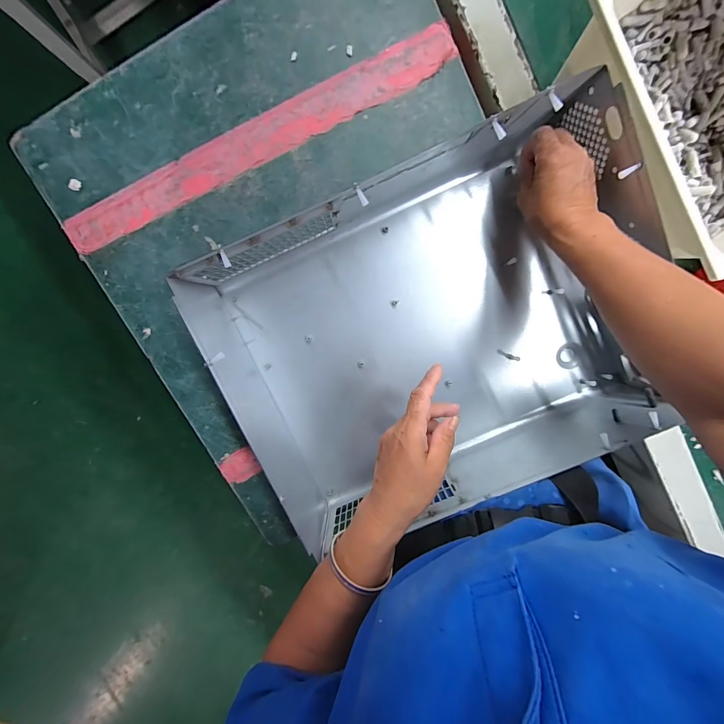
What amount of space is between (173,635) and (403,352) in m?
1.812

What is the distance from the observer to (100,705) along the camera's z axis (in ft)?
4.421

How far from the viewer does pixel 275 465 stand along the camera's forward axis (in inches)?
13.15

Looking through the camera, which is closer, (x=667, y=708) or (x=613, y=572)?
(x=667, y=708)

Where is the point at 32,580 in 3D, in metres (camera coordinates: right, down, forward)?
(-1.375, 0.909, 1.316)

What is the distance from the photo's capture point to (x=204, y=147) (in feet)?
1.190

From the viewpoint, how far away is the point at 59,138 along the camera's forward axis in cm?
35.3

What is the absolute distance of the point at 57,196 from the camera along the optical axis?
36.2 centimetres

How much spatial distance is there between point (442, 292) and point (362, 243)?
115 mm

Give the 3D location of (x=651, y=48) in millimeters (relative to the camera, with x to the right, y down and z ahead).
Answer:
(289, -313, 315)

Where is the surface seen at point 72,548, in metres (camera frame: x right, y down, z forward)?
(-1.157, 0.747, 1.263)

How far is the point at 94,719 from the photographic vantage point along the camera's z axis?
1336mm

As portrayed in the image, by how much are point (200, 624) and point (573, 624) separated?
179.1 cm

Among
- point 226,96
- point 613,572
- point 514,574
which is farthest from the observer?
point 226,96

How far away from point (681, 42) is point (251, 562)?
1678 millimetres

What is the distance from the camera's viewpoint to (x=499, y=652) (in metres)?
0.162

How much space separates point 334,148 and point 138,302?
0.302 m

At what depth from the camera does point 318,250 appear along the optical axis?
15.09 inches

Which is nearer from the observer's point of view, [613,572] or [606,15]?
[613,572]

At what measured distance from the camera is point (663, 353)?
0.765ft

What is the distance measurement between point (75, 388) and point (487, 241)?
1.378 metres

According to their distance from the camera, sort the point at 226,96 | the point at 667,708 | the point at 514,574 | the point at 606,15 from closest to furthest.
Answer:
1. the point at 667,708
2. the point at 514,574
3. the point at 606,15
4. the point at 226,96

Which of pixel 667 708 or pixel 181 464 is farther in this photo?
pixel 181 464
